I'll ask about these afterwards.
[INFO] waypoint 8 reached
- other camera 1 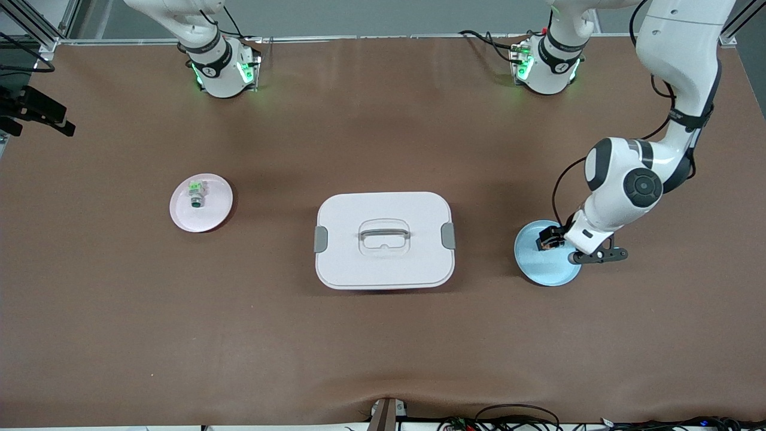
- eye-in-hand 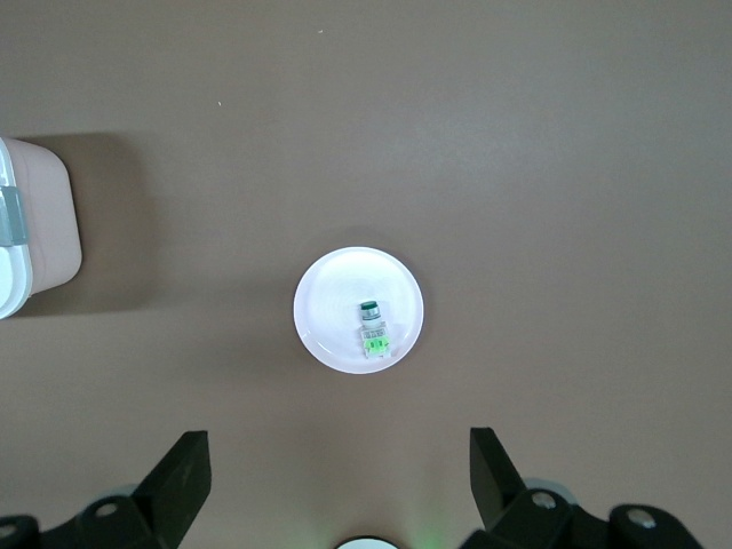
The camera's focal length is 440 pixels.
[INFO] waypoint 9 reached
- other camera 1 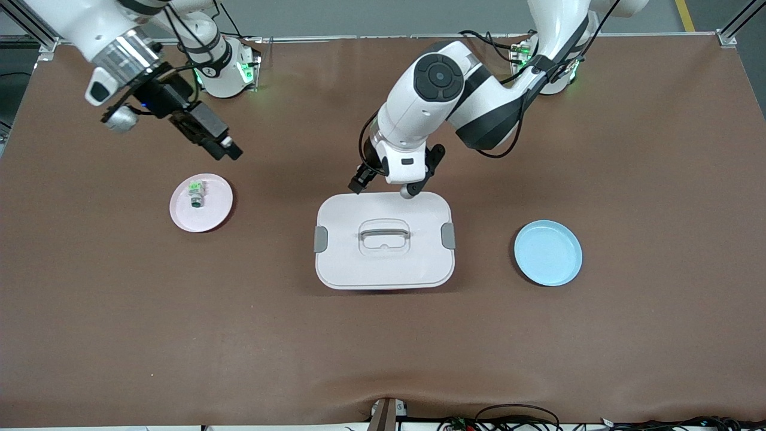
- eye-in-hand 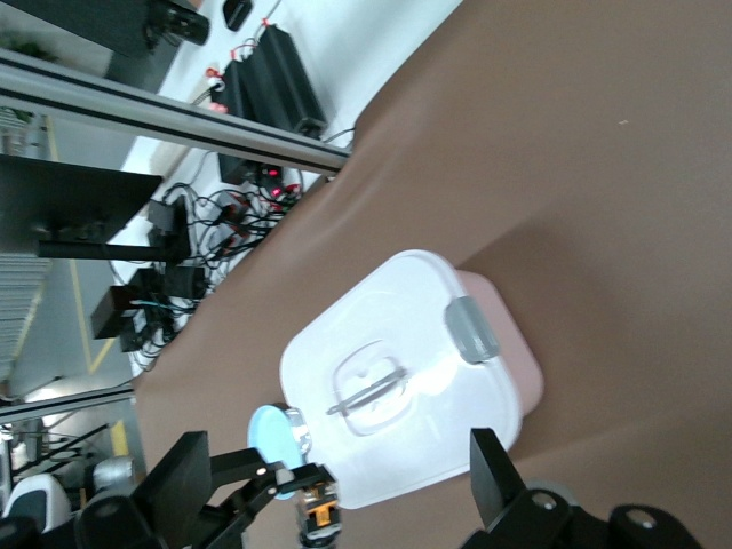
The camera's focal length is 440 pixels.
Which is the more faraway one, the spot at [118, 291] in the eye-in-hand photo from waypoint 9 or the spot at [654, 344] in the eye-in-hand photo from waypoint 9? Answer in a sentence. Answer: Comparing the spot at [118, 291] in the eye-in-hand photo from waypoint 9 with the spot at [654, 344] in the eye-in-hand photo from waypoint 9, the object at greater depth is the spot at [118, 291] in the eye-in-hand photo from waypoint 9.
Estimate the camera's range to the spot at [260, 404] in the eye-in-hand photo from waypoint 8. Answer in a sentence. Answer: From the look of it, the spot at [260, 404] in the eye-in-hand photo from waypoint 8 is 67.5 centimeters from the camera.
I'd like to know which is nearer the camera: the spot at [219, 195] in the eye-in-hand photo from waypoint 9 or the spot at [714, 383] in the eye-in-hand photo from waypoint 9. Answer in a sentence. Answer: The spot at [219, 195] in the eye-in-hand photo from waypoint 9 and the spot at [714, 383] in the eye-in-hand photo from waypoint 9 differ in depth, and the closer of them is the spot at [714, 383] in the eye-in-hand photo from waypoint 9.
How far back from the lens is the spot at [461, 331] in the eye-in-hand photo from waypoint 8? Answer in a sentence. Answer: The distance between the lens and the spot at [461, 331] in the eye-in-hand photo from waypoint 8 is 64.5 centimeters.
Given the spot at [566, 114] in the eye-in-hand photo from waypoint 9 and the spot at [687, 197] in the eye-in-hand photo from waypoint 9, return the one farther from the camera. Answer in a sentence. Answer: Comparing the spot at [566, 114] in the eye-in-hand photo from waypoint 9 with the spot at [687, 197] in the eye-in-hand photo from waypoint 9, the object at greater depth is the spot at [566, 114] in the eye-in-hand photo from waypoint 9.
